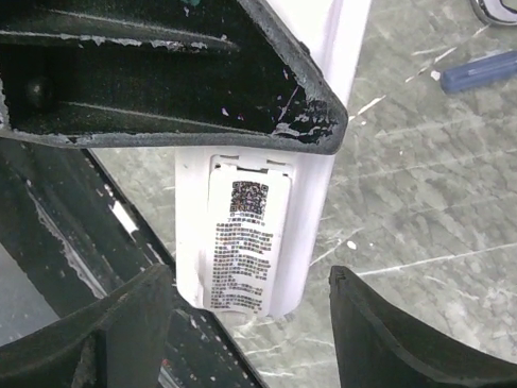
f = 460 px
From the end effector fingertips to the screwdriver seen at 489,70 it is 10.4 in.
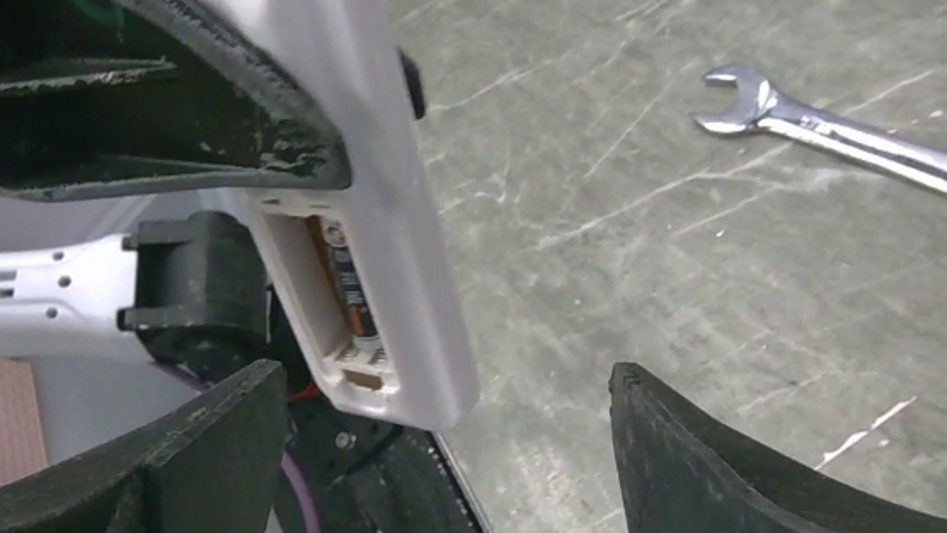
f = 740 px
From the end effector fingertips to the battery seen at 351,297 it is 1.5 in.
